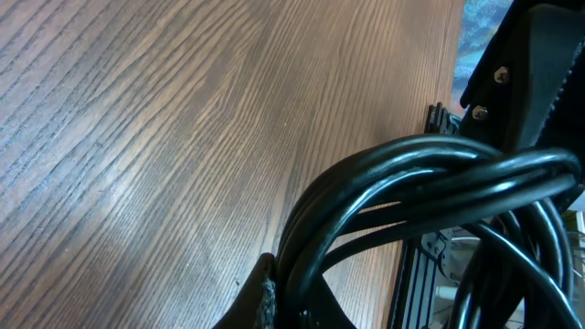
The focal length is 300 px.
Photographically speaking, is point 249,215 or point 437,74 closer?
point 249,215

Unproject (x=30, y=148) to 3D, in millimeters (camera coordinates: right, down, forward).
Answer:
(-159, -10, 178)

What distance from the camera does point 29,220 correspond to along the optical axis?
17.3cm

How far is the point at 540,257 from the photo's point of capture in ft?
0.32

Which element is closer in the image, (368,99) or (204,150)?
(204,150)

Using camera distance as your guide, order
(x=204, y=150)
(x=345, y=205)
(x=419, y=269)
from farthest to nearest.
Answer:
1. (x=419, y=269)
2. (x=204, y=150)
3. (x=345, y=205)

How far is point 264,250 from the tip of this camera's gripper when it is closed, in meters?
0.18

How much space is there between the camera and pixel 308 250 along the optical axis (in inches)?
2.90

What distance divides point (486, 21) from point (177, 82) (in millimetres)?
808

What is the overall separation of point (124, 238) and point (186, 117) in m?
0.10

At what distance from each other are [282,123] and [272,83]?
4.2 cm

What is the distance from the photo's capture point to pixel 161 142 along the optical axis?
0.23 meters

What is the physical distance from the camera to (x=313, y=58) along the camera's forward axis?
34.4 cm

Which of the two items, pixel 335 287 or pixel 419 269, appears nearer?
pixel 335 287

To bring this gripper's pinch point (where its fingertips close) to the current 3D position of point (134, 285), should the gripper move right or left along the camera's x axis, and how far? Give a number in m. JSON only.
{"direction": "left", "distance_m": 0.107}

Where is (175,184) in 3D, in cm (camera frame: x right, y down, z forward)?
(-9.0, 1.5, 22.7)

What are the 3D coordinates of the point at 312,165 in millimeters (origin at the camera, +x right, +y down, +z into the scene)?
(20, 1, 315)

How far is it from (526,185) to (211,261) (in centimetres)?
21.1

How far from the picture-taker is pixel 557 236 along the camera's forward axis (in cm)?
9.3

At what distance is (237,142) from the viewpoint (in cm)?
26.6

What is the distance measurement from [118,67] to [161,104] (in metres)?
0.04

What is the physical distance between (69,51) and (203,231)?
15.6 cm

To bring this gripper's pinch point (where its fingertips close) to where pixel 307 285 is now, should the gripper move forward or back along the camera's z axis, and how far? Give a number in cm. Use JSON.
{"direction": "back", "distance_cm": 2.4}

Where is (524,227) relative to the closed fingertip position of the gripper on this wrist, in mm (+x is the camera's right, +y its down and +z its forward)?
(77, -13, 2)

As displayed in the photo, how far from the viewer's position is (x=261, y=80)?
0.29 metres

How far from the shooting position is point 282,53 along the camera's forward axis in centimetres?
31.6

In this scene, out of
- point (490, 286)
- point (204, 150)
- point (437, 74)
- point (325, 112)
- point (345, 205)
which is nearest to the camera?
point (345, 205)
